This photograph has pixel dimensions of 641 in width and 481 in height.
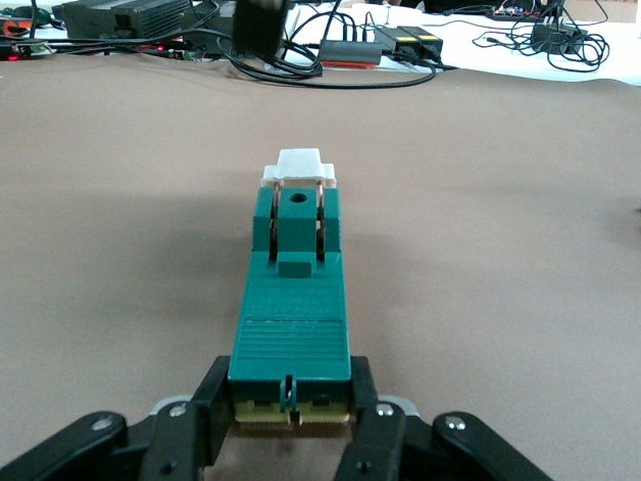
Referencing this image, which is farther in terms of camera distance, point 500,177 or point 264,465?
point 500,177

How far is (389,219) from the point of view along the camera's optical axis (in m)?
0.27

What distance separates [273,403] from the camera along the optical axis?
0.14 meters

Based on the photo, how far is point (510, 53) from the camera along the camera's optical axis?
0.72 metres

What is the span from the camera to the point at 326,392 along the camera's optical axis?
0.448 ft

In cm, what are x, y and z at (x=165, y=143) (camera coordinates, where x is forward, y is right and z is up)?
(35.1, -13.7, 8.6)

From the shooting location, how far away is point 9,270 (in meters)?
0.22

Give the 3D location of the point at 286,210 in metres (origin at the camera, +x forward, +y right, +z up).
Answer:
(0.185, -0.016, 0.014)

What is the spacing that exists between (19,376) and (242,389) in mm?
104

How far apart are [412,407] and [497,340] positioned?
0.208 feet

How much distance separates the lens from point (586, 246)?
251 mm

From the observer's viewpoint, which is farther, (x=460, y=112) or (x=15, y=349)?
(x=460, y=112)

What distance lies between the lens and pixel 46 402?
0.16 metres

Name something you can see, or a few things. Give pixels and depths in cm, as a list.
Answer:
- white lever (299,166): 21.2 cm
- load switch (295,293): 16.4 cm

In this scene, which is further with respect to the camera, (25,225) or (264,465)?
(25,225)

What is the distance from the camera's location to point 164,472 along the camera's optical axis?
8.3 cm

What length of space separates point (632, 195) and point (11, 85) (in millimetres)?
632

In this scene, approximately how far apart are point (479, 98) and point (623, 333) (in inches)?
14.49
